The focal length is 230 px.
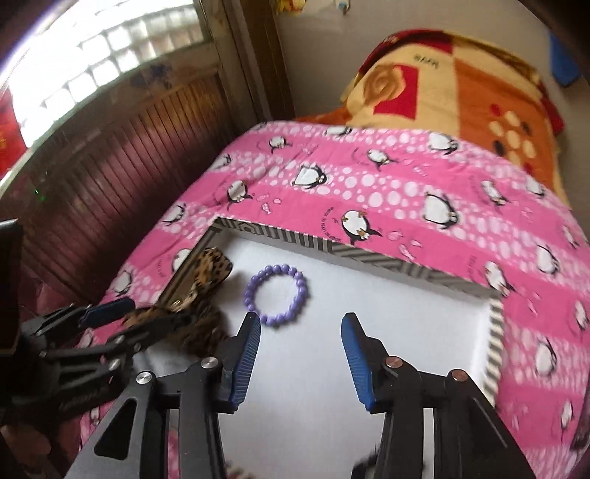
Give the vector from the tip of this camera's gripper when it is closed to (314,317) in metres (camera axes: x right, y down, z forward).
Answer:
(0.016, 0.017, 0.082)

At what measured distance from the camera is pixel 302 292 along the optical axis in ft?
0.728

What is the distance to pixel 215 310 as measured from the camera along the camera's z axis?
21.6 centimetres

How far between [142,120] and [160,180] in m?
0.155

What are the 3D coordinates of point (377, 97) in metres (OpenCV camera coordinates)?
(0.160, -0.326, 0.345)

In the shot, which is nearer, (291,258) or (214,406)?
(214,406)

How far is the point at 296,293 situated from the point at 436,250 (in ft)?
0.556

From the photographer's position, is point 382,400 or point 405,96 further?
point 405,96

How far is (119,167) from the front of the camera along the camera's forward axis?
329 mm

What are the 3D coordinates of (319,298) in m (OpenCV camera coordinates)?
(0.022, 0.037, 0.221)

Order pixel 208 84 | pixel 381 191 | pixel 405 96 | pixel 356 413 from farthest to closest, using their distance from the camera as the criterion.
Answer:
pixel 208 84
pixel 405 96
pixel 381 191
pixel 356 413

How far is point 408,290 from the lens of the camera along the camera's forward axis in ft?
0.678

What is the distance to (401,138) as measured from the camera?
0.308 meters

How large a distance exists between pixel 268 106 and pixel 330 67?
23.2cm

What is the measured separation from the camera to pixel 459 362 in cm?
15.6

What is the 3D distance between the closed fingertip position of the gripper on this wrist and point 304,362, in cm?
8.0

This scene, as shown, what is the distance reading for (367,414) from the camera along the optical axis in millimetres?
152

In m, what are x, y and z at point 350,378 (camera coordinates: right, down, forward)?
(0.046, 0.100, 0.173)

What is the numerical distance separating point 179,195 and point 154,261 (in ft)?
0.924

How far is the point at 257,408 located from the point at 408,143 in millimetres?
410

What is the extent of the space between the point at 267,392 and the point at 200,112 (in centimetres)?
59.2

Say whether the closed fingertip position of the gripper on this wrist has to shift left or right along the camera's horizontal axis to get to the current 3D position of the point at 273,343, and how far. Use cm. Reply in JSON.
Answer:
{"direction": "left", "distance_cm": 2.3}

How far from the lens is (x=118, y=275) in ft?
0.960

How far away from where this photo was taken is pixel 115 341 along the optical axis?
10.0cm

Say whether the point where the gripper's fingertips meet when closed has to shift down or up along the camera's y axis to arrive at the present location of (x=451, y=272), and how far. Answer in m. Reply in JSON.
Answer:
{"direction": "up", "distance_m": 0.024}

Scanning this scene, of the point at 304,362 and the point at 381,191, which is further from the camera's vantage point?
the point at 381,191

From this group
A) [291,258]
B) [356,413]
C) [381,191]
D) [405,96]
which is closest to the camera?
[356,413]
